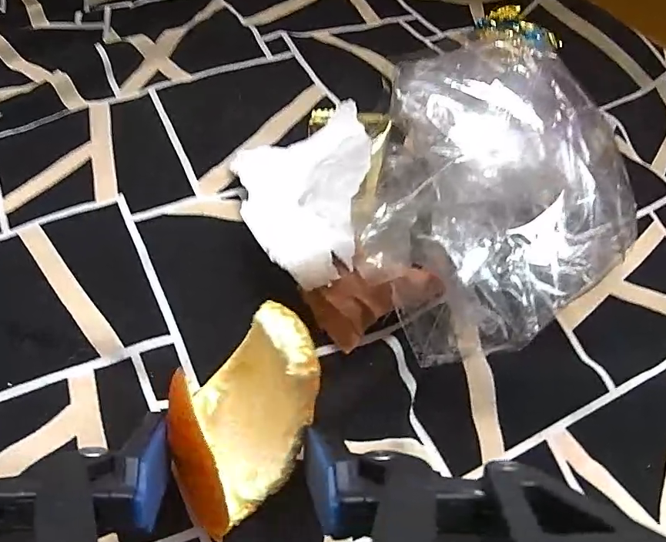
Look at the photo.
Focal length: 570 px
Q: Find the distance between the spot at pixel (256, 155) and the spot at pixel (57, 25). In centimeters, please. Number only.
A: 16.7
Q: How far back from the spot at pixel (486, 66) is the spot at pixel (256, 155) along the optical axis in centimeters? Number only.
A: 4.2
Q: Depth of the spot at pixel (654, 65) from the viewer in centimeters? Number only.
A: 30.5
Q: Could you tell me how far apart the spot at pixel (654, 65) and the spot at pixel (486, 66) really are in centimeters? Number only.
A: 19.1
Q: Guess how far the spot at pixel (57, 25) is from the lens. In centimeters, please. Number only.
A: 29.0
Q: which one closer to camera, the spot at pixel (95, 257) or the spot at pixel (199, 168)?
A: spot at pixel (95, 257)
